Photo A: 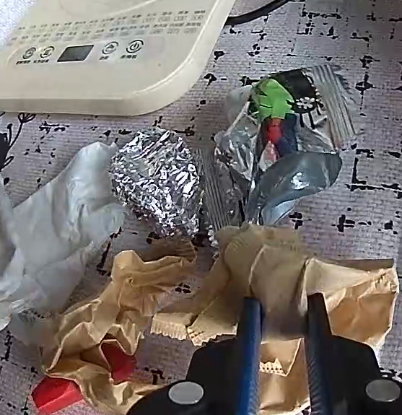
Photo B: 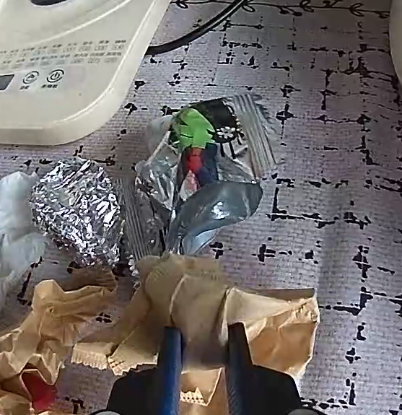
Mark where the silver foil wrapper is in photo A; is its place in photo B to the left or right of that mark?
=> left
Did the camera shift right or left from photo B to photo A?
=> left
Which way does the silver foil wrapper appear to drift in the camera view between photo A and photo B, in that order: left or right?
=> left
